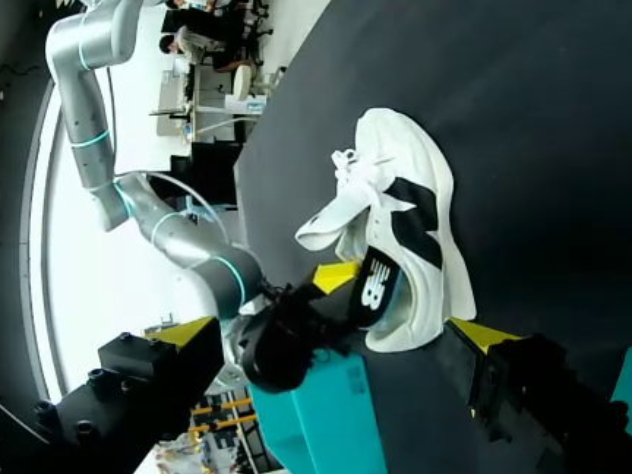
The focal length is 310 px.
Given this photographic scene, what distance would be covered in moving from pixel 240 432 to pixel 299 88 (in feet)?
9.367

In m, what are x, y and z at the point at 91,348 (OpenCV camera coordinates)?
(-2.278, 1.196, 2.382)

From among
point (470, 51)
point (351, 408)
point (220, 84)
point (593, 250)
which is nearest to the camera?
point (593, 250)

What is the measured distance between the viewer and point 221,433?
2.388m

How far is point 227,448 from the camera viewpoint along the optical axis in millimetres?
2418

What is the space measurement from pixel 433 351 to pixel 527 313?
0.150 meters

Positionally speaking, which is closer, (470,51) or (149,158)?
(470,51)

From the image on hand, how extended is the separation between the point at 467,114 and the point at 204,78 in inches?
141.99

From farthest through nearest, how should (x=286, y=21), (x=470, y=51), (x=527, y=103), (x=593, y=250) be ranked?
(x=286, y=21)
(x=470, y=51)
(x=527, y=103)
(x=593, y=250)

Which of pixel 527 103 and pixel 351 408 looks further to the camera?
pixel 351 408

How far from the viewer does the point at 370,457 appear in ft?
1.531

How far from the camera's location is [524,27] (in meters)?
0.199

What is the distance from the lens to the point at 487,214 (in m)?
0.285

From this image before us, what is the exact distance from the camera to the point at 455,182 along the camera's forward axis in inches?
12.50

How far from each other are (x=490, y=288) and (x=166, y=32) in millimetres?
4456

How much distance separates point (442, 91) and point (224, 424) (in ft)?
9.453

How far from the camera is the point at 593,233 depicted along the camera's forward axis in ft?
0.605

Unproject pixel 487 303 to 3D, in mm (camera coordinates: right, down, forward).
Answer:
(184, 76, 293)

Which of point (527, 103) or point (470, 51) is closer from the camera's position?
point (527, 103)

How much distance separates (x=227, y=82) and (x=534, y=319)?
374.3 centimetres

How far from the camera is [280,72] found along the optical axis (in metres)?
2.644

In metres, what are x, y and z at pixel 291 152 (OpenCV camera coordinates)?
(-0.057, -0.193, 0.694)

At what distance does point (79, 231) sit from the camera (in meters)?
2.566
